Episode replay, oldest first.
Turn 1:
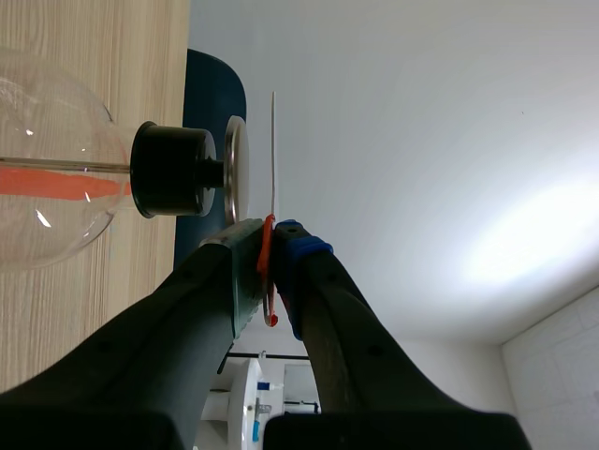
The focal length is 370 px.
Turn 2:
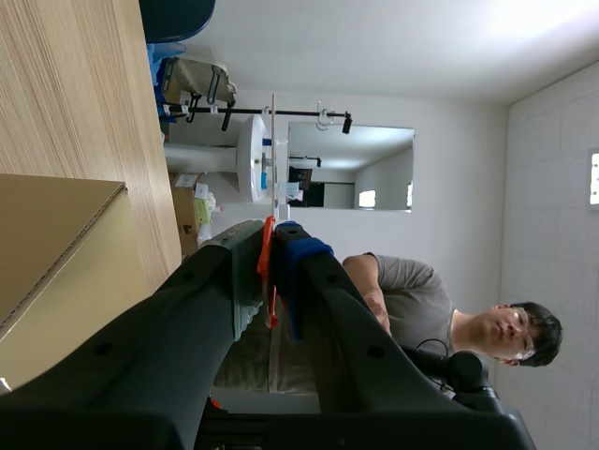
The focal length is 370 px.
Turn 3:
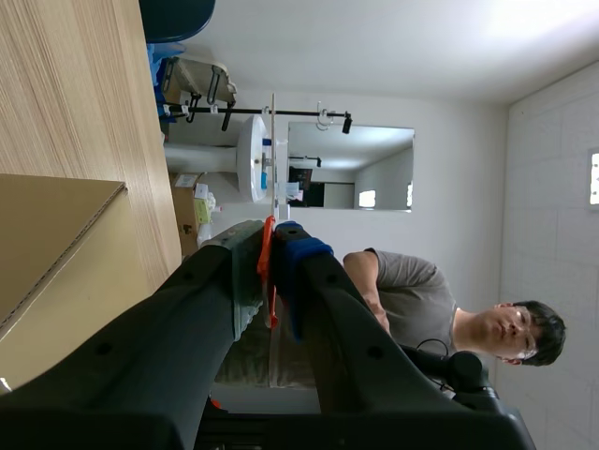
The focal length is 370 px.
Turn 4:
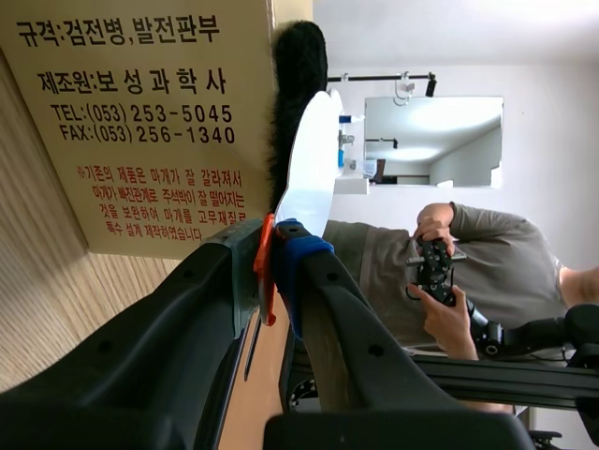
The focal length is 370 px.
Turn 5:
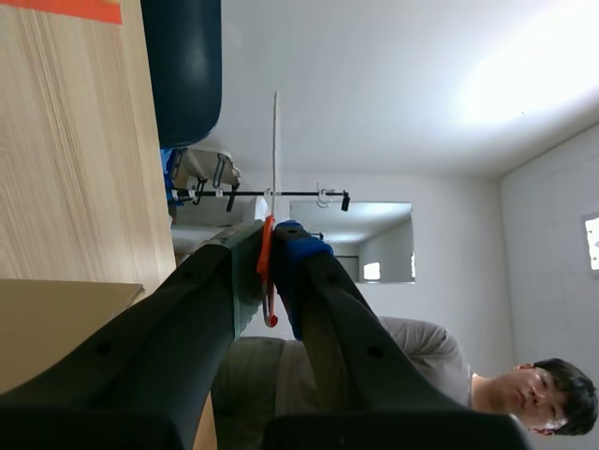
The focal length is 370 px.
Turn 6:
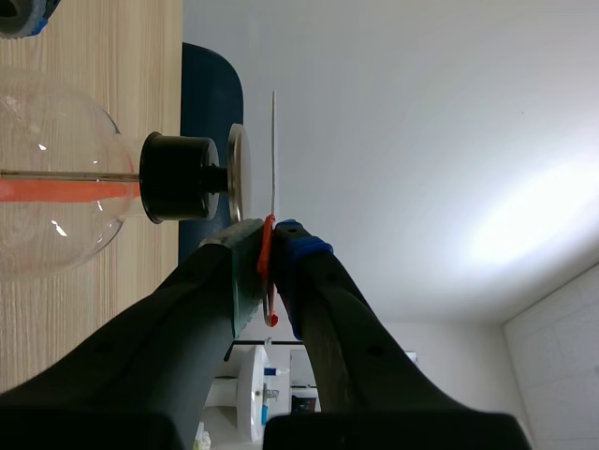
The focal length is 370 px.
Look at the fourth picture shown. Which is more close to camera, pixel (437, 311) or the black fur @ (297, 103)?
black fur @ (297, 103)
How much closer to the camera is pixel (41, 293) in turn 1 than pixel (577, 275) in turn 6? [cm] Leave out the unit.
160.5
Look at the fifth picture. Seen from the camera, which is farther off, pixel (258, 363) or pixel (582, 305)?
pixel (582, 305)
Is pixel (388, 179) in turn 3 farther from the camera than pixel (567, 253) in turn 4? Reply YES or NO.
YES
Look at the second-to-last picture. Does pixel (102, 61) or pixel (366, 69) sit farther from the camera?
pixel (366, 69)
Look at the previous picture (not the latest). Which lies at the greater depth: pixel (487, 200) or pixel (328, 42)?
pixel (487, 200)
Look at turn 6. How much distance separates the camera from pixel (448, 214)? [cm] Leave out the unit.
146.7
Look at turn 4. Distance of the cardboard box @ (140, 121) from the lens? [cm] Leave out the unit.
13.4
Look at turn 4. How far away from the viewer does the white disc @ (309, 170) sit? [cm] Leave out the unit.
14.5
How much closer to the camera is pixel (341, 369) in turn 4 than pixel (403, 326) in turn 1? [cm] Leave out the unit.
219.5
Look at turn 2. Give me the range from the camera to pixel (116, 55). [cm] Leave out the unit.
36.9
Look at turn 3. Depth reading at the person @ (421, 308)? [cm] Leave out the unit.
102.8
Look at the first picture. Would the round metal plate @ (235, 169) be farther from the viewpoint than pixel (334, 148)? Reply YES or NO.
NO
